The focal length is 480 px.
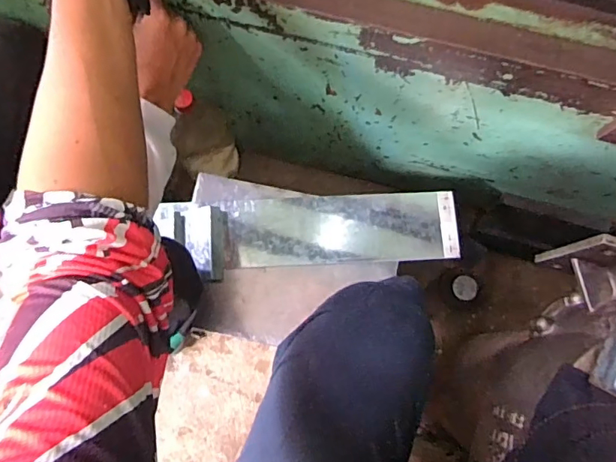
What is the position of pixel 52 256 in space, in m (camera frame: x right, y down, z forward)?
(-0.164, 0.016, 0.309)

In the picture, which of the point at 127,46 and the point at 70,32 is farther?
the point at 127,46

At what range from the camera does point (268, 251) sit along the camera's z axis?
2.446ft

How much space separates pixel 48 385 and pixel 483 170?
0.71m

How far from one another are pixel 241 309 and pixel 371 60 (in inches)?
15.59

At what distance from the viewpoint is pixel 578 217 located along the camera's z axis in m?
0.80

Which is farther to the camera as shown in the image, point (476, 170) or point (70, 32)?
point (476, 170)

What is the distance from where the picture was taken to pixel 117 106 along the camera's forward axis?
1.268 feet

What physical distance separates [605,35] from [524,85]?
8.6cm

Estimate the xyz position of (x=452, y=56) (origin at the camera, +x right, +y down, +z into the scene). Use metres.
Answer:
(0.157, -0.190, 0.525)

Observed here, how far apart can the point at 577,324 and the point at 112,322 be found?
0.53m

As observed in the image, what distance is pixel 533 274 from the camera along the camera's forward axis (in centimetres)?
90.7

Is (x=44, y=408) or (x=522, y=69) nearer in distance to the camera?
(x=44, y=408)

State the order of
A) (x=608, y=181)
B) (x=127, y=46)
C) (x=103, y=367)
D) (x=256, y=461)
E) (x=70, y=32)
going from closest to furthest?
(x=103, y=367)
(x=70, y=32)
(x=127, y=46)
(x=256, y=461)
(x=608, y=181)

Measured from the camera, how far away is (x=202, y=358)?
90.8 centimetres

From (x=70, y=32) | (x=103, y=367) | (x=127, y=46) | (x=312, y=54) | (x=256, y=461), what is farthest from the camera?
(x=312, y=54)

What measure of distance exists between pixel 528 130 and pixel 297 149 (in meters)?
0.47

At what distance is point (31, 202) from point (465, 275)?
769 mm

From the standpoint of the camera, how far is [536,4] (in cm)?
47.8

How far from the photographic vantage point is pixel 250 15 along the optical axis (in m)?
0.54

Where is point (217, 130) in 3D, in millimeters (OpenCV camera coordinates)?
(-155, -171, 821)

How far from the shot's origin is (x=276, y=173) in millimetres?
1013

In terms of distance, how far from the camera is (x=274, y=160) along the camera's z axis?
1006mm
